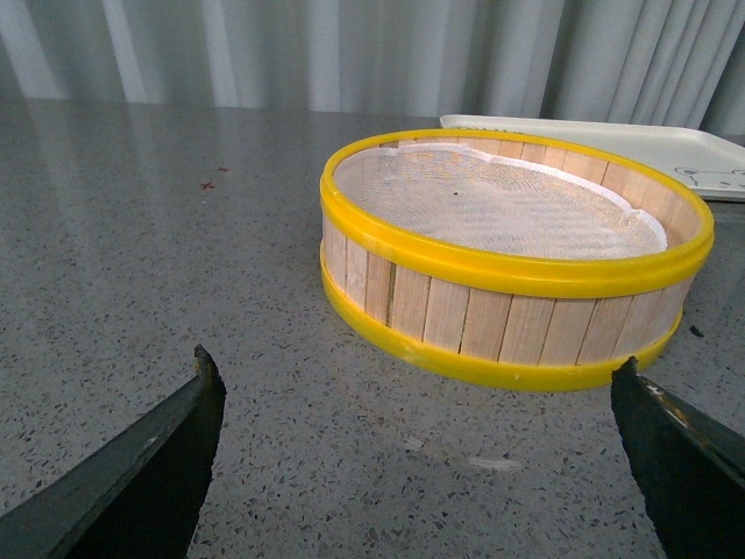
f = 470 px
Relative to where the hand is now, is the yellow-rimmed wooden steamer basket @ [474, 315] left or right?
right
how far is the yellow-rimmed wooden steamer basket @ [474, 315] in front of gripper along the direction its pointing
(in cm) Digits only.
9
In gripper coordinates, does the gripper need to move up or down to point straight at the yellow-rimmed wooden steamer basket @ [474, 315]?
down
